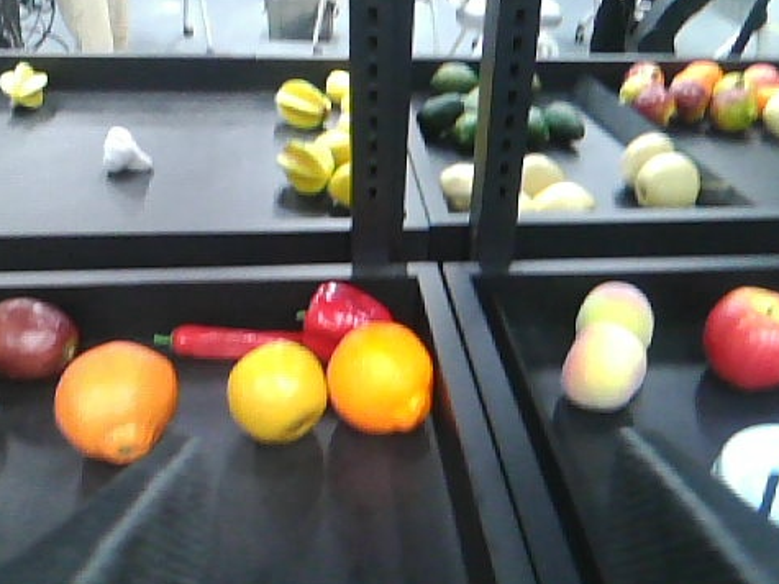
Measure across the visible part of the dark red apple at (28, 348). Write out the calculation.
True size ~ 7.6 cm
Edge pixels: (28, 297), (28, 379)
Apparent size = 379 - 297 = 82 px
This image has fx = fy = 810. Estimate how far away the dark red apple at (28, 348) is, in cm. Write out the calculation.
Depth = focal length * true size / apparent size = 810 * 7.6 / 82 = 75.1 cm
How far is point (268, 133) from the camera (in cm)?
137.3
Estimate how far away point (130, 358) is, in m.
0.664
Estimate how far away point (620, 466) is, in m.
0.118
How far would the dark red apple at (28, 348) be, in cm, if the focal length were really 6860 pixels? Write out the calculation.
Depth = focal length * true size / apparent size = 6860 * 7.6 / 82 = 635.8 cm
